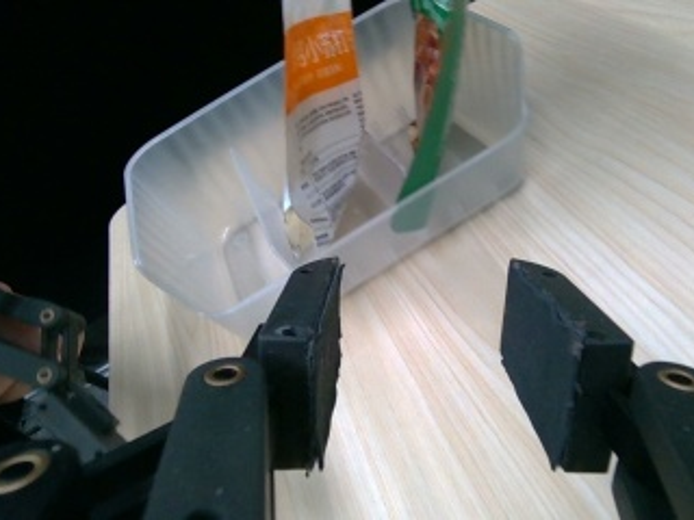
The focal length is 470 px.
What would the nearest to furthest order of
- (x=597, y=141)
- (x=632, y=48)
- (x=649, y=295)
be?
(x=649, y=295) → (x=597, y=141) → (x=632, y=48)

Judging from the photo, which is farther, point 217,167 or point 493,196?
point 217,167

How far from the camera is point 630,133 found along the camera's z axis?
0.296 metres

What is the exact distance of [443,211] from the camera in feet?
0.928

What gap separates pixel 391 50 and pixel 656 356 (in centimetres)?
26.9

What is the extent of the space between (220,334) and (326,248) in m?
0.113

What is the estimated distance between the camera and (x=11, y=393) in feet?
0.674

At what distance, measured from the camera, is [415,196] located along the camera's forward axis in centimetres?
25.9

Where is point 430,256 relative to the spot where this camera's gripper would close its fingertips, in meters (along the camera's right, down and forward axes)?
(0.037, -0.009, 0.186)

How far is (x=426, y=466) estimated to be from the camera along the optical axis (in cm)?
22.2

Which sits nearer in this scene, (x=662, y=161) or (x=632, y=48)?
(x=662, y=161)

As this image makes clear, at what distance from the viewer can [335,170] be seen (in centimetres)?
28.0

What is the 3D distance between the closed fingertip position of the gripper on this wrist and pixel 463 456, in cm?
14.2

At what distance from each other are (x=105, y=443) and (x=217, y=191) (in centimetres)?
22.5

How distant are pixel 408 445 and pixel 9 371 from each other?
170mm

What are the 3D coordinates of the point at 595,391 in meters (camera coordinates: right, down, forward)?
(0.038, 0.020, 0.069)

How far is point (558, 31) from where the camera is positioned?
394 millimetres

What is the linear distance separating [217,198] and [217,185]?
0.011m

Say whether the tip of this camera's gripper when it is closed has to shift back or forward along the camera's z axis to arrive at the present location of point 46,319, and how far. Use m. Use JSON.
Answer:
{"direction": "forward", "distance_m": 0.074}

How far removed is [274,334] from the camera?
7.3 cm

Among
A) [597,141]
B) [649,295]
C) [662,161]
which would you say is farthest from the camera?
[597,141]

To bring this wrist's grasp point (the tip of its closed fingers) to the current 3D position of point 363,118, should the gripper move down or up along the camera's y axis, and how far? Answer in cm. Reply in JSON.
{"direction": "up", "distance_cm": 9.3}

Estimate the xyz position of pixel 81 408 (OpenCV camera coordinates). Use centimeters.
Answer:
(-10.0, 5.6, 18.3)

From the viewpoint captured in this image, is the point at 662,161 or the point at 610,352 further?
the point at 662,161

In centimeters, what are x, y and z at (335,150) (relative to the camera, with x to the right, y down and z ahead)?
(-0.7, -6.4, 27.9)

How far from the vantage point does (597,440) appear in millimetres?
72
